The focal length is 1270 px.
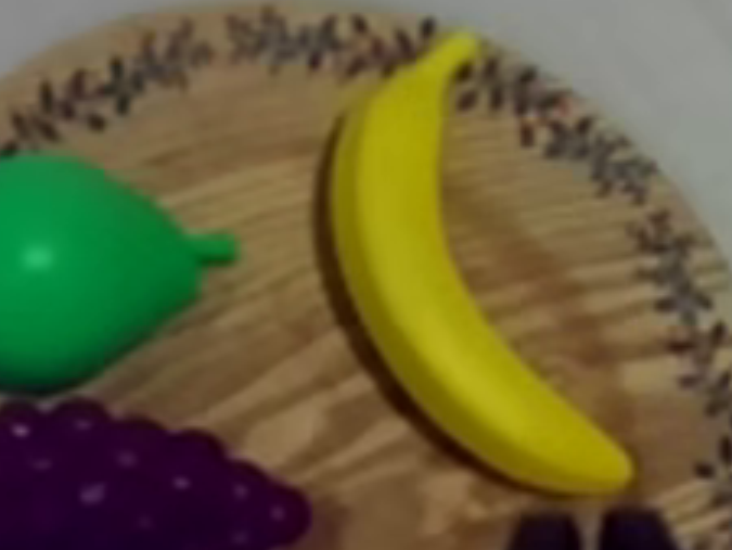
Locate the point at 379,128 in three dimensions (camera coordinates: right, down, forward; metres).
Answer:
(0.004, -0.046, 0.395)

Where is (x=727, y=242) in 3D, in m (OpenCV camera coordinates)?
(0.129, -0.012, 0.438)

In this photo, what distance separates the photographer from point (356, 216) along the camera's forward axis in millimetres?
385

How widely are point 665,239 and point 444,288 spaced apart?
0.09 metres

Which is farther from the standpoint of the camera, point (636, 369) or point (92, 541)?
point (636, 369)

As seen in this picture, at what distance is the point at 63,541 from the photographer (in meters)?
0.34

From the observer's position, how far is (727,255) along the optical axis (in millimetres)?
437

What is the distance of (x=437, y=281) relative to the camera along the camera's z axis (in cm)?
38.1

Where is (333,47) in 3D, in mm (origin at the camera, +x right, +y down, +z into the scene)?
(-12, -78, 431)

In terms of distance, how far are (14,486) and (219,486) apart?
60mm

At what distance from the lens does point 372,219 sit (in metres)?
0.38

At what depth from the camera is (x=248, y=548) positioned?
1.184 feet

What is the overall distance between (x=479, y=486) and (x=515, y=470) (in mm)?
22

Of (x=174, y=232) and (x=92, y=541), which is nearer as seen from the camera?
(x=92, y=541)

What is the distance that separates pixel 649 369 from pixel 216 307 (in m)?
0.15

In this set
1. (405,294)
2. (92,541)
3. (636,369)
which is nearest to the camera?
(92,541)

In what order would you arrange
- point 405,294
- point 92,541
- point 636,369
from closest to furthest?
point 92,541, point 405,294, point 636,369

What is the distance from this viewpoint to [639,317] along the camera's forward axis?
42.0cm

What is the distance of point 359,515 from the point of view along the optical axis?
0.40 metres

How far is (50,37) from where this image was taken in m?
0.43

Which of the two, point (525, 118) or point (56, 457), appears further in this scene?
point (525, 118)

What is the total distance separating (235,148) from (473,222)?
8.4 centimetres

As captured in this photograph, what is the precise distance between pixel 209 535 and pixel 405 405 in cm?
8.6
